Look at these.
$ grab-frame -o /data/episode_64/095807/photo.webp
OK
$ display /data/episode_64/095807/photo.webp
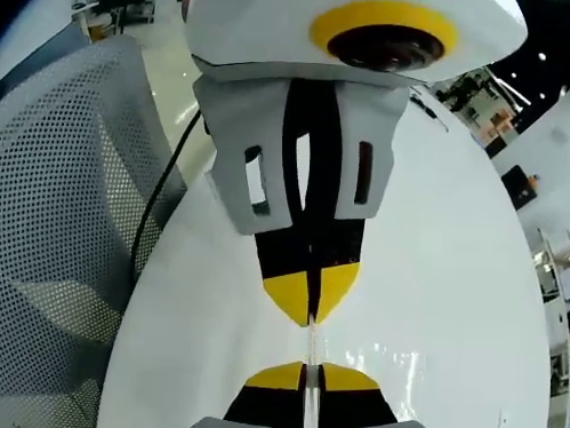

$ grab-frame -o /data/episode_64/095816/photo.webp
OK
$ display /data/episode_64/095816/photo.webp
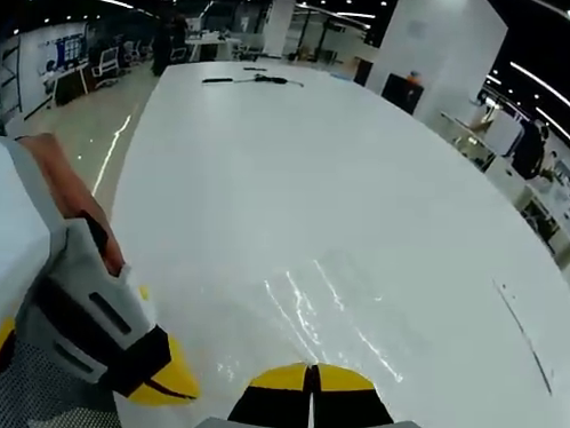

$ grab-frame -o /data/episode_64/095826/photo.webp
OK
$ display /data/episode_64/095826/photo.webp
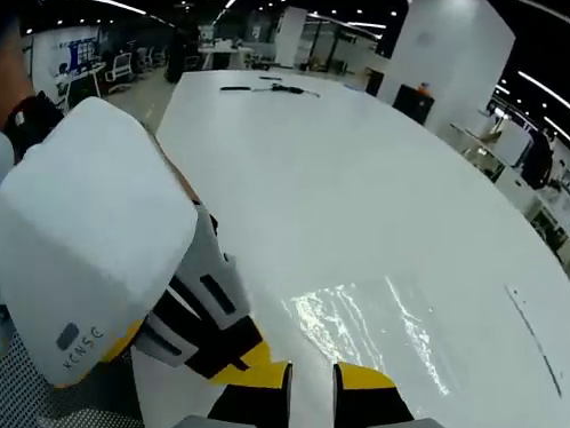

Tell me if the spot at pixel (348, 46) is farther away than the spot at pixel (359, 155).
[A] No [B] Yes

[B]

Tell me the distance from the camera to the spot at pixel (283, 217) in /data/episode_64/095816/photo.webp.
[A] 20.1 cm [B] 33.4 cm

[B]

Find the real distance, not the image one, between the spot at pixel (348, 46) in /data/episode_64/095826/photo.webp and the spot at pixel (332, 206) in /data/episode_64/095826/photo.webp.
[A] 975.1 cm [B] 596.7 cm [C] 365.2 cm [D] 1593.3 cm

[B]

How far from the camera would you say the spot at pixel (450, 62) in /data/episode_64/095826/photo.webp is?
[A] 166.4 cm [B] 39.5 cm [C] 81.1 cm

[A]

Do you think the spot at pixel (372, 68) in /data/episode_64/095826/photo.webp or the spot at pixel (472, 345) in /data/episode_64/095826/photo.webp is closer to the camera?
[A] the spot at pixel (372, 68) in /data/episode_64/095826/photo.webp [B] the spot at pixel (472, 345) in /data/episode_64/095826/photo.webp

[B]

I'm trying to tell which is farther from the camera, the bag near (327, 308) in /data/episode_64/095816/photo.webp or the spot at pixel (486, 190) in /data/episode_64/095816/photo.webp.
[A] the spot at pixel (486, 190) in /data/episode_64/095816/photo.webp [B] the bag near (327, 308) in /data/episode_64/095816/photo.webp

[A]

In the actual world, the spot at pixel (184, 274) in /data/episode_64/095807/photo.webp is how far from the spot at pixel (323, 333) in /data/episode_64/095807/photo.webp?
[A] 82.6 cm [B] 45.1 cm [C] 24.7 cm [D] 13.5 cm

[D]

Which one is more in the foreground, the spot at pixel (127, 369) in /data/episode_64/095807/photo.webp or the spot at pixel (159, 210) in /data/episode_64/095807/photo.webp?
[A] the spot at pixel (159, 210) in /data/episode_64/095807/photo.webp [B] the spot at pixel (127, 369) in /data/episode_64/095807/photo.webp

[B]

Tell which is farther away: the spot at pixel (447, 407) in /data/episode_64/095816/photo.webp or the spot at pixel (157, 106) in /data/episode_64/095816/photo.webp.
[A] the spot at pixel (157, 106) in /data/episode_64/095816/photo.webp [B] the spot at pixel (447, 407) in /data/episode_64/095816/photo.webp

[A]

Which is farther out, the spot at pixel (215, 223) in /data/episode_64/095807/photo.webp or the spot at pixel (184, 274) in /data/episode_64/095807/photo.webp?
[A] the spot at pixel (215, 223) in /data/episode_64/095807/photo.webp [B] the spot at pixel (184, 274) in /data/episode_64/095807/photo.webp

[A]

